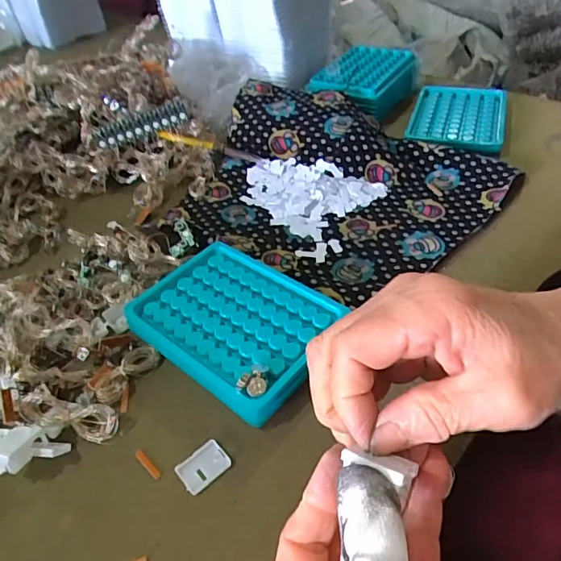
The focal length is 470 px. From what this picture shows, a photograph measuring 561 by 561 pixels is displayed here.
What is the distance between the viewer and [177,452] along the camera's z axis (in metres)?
0.278

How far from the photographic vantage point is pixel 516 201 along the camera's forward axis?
1.380 feet

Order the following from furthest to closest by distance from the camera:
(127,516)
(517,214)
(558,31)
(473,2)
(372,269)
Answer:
(473,2) → (558,31) → (517,214) → (372,269) → (127,516)

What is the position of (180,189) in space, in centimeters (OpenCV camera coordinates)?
(-10.2, -9.2, 48.4)

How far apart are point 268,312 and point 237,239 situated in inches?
3.95

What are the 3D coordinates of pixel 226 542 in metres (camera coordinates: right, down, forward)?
(-0.027, 0.133, 0.242)

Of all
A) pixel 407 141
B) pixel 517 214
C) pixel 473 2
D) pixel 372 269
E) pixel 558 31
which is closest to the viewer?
pixel 372 269

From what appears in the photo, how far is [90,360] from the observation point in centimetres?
32.0

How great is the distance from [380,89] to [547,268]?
279 millimetres

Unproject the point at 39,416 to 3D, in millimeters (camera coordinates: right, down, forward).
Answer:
(-146, 82, 287)

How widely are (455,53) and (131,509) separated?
65.19 inches

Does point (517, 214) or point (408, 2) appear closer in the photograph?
point (517, 214)

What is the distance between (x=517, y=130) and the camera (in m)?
0.520

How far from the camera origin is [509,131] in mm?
519

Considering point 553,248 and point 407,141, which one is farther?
point 407,141

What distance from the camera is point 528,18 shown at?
1397 mm

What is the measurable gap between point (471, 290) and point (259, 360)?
146 mm

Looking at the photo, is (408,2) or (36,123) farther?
(408,2)

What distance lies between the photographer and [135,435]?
0.290 metres

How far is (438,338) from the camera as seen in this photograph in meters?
0.182

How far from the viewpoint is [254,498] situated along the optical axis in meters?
0.258

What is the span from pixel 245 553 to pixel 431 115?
0.480 meters

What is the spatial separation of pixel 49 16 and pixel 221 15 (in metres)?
0.497
